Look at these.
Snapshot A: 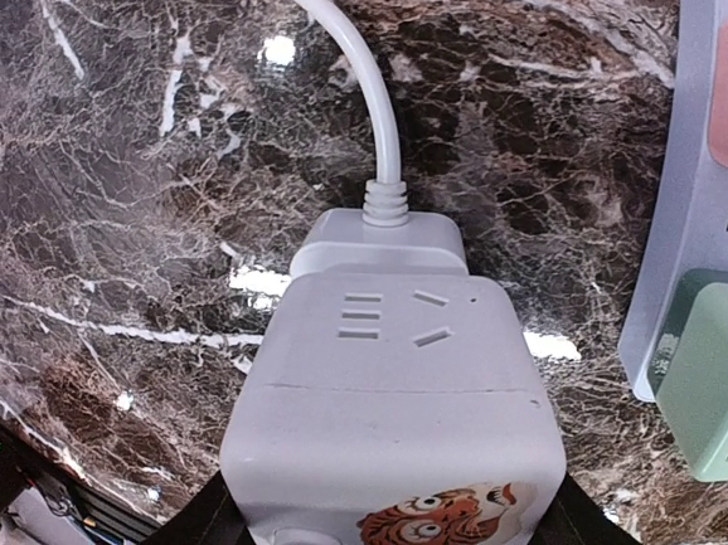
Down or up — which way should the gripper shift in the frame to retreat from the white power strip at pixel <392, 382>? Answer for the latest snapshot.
Down.

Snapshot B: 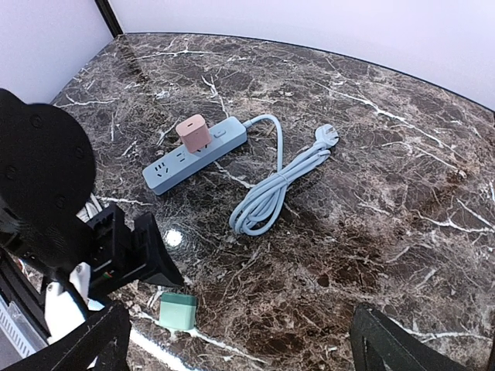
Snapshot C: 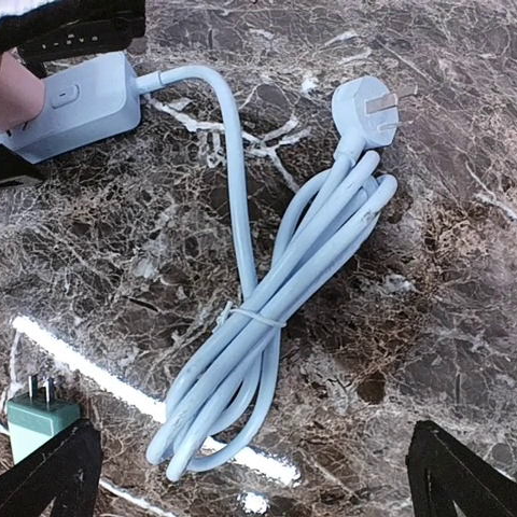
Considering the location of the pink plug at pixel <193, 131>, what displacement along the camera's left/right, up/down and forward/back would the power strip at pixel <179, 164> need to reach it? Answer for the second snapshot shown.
Right by 2.5 cm, up by 4.4 cm, back by 2.6 cm.

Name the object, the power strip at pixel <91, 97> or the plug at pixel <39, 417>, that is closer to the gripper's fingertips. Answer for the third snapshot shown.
The plug.

